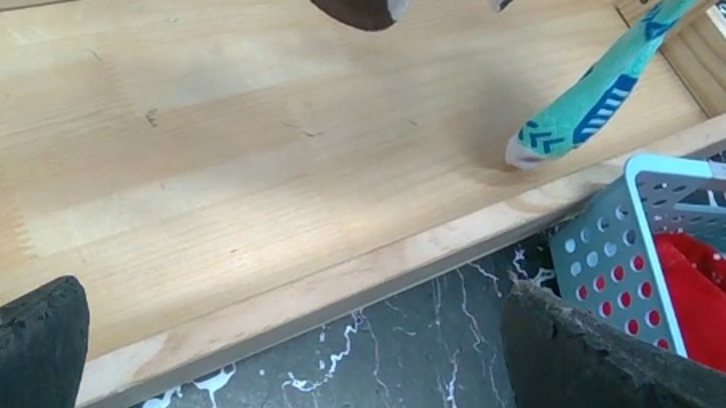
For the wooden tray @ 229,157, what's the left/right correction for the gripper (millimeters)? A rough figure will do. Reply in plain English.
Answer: From here, 38 mm to the left.
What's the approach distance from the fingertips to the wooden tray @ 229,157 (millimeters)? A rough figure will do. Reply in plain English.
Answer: About 183 mm.
